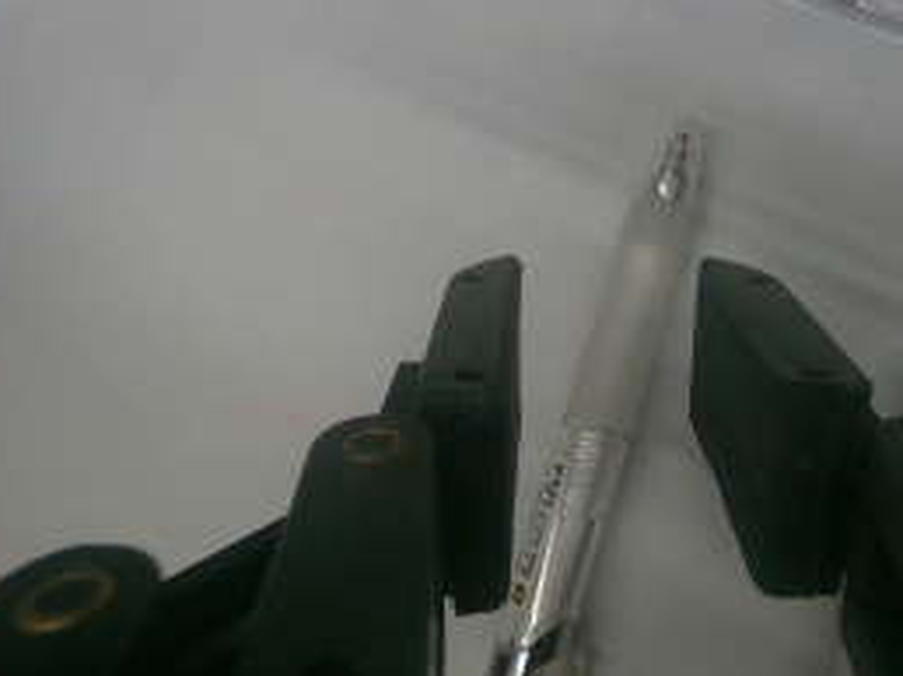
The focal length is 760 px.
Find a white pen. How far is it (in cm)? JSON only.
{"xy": [554, 565], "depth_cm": 12.1}
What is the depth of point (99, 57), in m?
0.181
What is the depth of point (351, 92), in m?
0.160
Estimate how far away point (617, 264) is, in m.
0.132
